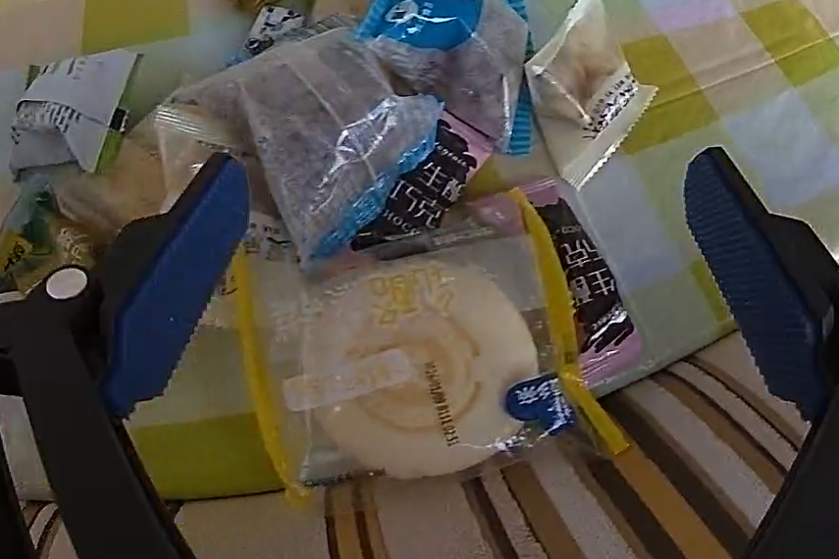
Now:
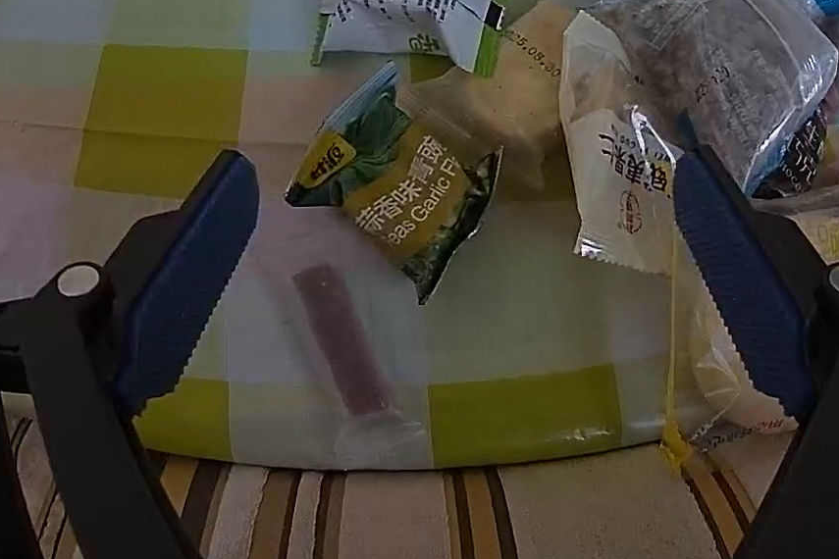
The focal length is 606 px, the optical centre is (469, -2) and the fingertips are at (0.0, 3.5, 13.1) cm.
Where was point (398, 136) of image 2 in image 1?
[49, 231]
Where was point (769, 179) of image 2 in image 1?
[367, 231]
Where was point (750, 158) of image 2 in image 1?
[303, 218]
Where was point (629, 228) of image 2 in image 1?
[223, 291]
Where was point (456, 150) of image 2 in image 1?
[93, 235]
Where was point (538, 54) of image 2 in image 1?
[149, 147]
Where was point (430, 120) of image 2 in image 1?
[79, 212]
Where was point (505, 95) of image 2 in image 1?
[126, 185]
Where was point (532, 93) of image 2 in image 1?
[145, 181]
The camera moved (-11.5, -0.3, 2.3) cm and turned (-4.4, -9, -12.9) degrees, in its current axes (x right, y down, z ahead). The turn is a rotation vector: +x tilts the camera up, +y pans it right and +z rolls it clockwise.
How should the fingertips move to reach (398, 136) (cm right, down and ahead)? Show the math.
In image 1: (49, 231)
Lens distortion: too large to triangulate
Estimated depth ≈ 17.0 cm
Right of the camera = (x − centre x) × depth / focal length = (398 − 469) × 17.0 / 606 = -2.0 cm
Down from the camera = (y − centre y) × depth / focal length = (136 − (-2)) × 17.0 / 606 = 3.9 cm
Offset = (right, down, depth) − fingertips = (-2.0, 3.9, 17.0) − (0.0, 3.5, 13.1) = (-2.0, 0.4, 3.9) cm
If I closed now, would that point be between the fingertips? no
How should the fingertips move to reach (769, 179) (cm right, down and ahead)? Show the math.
In image 1: (367, 231)
Lens distortion: too large to triangulate
Estimated depth ≈ 17.5 cm
Right of the camera ≈ 9.9 cm
Down from the camera ≈ 6.0 cm
Offset = (right, down, depth) − fingertips = (9.9, 6.0, 17.5) − (0.0, 3.5, 13.1) = (9.9, 2.5, 4.4) cm
If I closed now, would that point be between the fingertips? no
